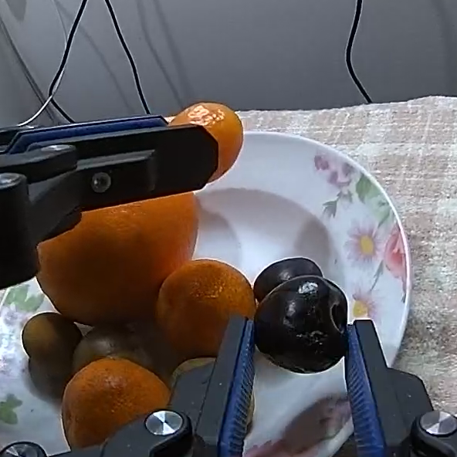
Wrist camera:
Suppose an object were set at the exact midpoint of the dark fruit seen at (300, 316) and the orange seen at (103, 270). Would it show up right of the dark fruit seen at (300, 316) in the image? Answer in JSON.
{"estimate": "no"}
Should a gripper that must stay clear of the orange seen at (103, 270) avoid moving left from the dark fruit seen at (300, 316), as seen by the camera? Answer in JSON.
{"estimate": "yes"}
